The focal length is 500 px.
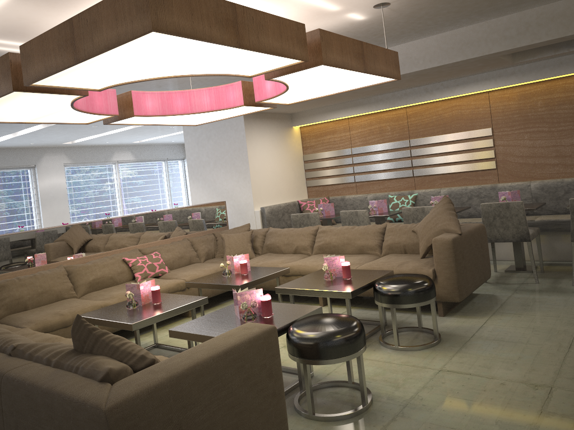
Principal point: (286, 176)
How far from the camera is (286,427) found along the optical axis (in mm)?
2032

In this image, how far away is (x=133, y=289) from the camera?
3.65m

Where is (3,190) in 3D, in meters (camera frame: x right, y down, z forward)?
(-6.00, 0.31, 10.49)

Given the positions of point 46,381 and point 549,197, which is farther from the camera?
point 549,197

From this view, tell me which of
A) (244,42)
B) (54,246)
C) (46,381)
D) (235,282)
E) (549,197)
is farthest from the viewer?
(549,197)

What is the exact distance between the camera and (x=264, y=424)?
1918 millimetres

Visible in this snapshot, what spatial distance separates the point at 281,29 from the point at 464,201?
4195 millimetres

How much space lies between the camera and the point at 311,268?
455 cm

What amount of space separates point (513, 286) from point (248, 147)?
3.72 metres

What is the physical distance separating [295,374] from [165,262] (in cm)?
241

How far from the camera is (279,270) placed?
14.3 ft

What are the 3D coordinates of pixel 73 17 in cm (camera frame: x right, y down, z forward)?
(-103, -77, 240)

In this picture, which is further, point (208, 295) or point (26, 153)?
point (26, 153)

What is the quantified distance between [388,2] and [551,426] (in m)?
3.04

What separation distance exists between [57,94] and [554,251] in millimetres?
5007

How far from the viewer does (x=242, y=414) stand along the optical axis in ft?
5.99

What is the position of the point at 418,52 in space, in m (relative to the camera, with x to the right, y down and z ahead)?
(1.38, -1.30, 5.21)

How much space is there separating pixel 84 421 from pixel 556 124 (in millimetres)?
5675

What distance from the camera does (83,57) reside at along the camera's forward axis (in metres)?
2.37

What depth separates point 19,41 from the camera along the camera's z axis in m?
3.83

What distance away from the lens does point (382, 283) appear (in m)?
3.39

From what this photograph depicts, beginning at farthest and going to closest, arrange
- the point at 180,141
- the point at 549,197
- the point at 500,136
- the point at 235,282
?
the point at 180,141 → the point at 500,136 → the point at 549,197 → the point at 235,282
